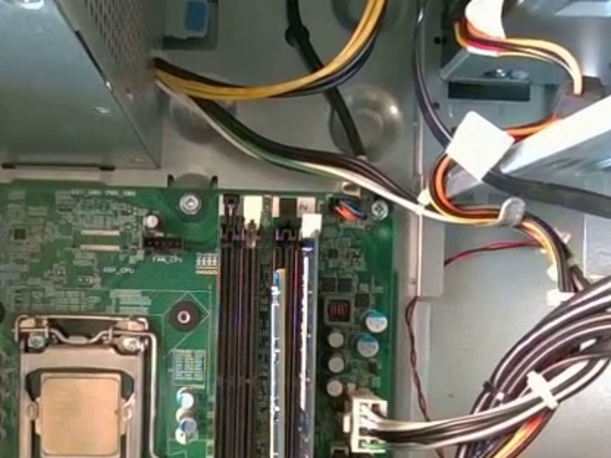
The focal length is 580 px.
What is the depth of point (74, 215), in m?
0.225
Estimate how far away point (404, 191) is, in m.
0.219
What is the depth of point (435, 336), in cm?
24.4
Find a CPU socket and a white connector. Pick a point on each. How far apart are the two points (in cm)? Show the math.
CPU socket: pixel (87, 367), depth ≈ 22.0 cm
White connector: pixel (364, 404), depth ≈ 20.5 cm
Gap across the image ≈ 10.2 cm
Depth gap = 22.0 - 20.5 = 1.5 cm
Straight-line distance = √(gap across the image² + depth gap²) = √(10.2² + 1.5²) = 10.3 cm
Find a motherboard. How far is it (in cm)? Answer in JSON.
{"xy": [28, 372], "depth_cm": 22.0}
